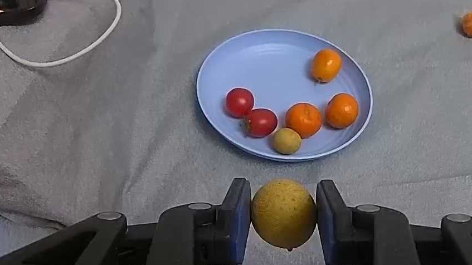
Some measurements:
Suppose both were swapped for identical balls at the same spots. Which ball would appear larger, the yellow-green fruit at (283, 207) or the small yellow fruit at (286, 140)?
The yellow-green fruit.
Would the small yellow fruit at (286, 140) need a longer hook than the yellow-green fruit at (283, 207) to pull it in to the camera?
Yes.
